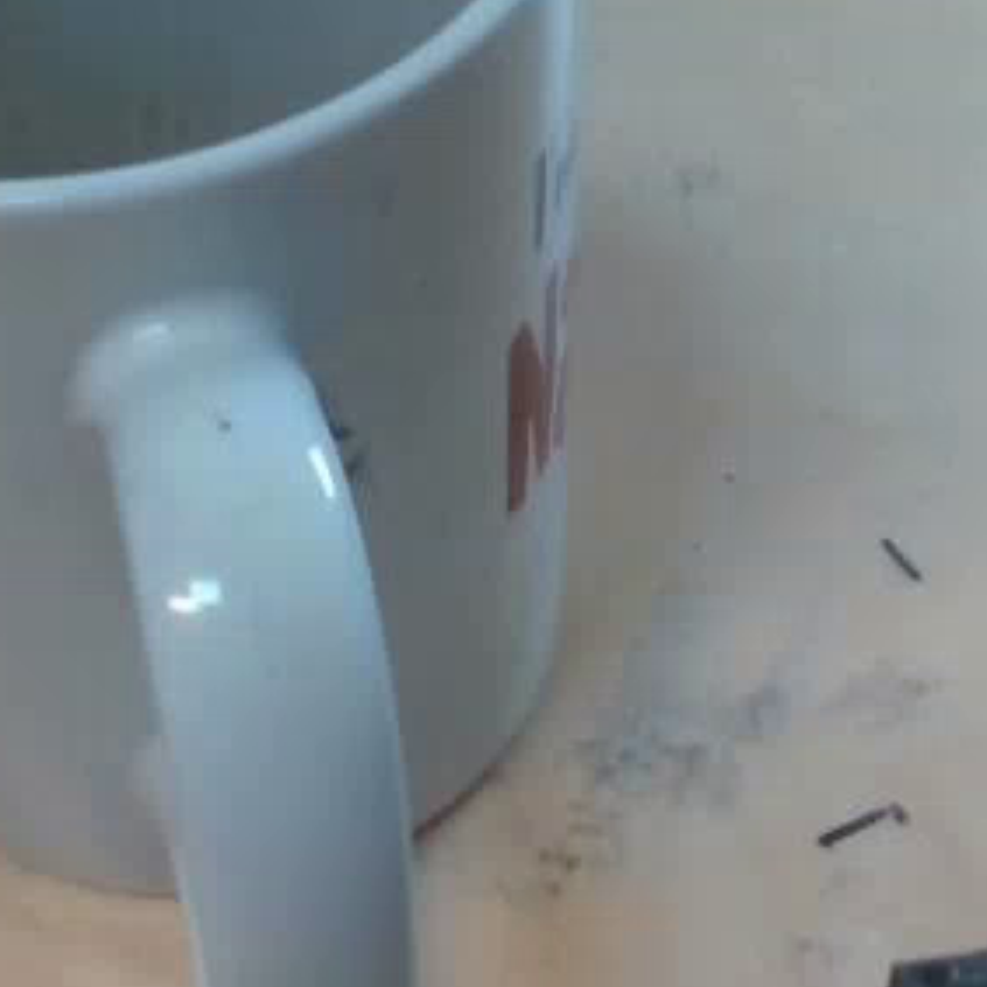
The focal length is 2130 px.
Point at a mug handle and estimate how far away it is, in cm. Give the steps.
Position in the image: (281, 782)
Edges: (159, 733), (389, 689)
Apparent size = sqrt((389 - 159)^2 + (733 - 689)^2) = 234 px
Real size: about 1.7 cm
Depth = focal length * real size / apparent size = 2130 * 1.7 / 234 = 15.5 cm
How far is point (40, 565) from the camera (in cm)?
18.6
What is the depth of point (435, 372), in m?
0.18
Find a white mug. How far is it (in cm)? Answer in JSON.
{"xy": [155, 197], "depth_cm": 15.6}
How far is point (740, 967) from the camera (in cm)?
21.7
